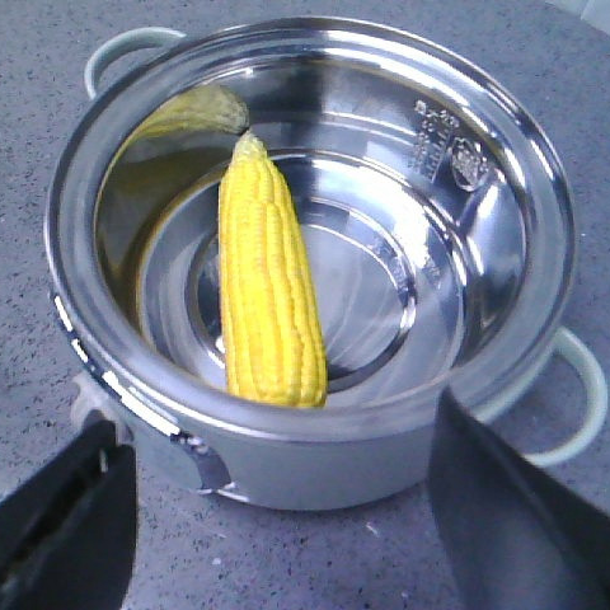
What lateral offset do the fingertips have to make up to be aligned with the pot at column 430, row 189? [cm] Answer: 8.9 centimeters to the right, more or less.
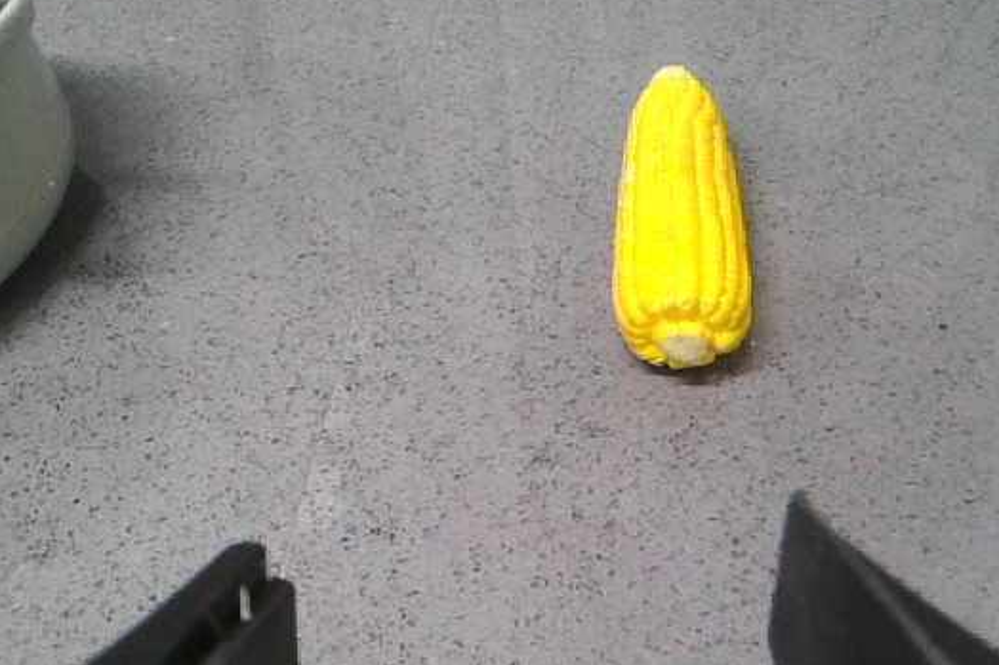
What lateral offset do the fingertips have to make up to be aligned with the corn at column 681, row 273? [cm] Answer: 5.8 centimeters to the right, more or less.
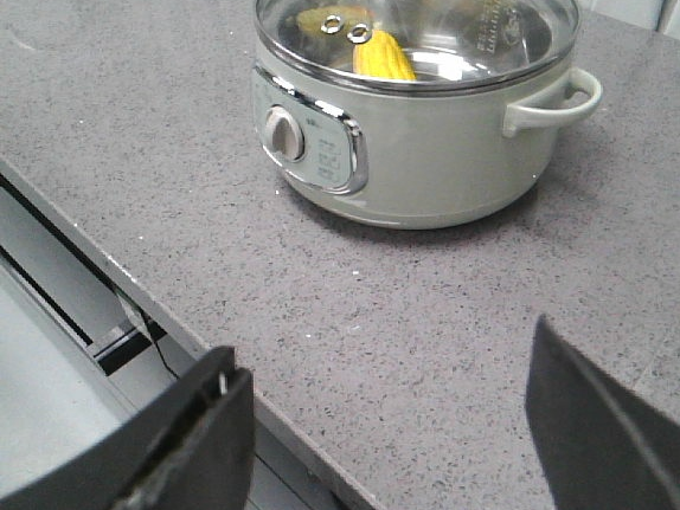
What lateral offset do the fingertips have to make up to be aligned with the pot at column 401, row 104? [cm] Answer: 1.1 centimeters to the right, more or less.
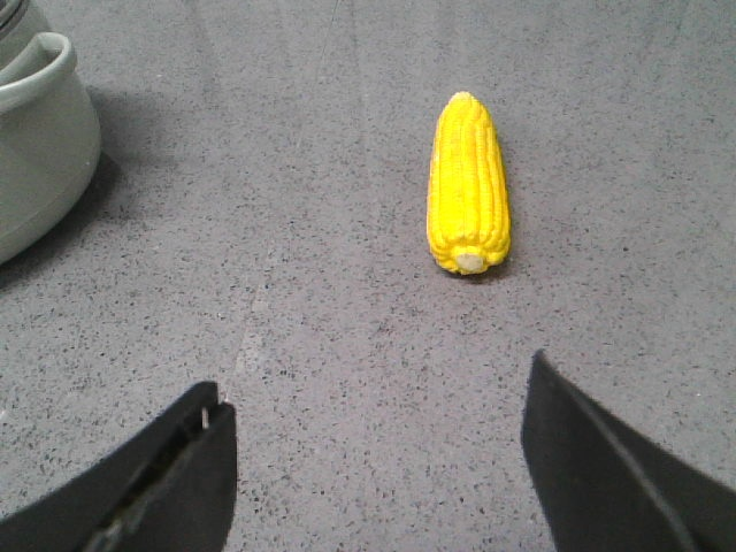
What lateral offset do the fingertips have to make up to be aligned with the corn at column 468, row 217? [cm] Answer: 5.7 centimeters to the right, more or less.
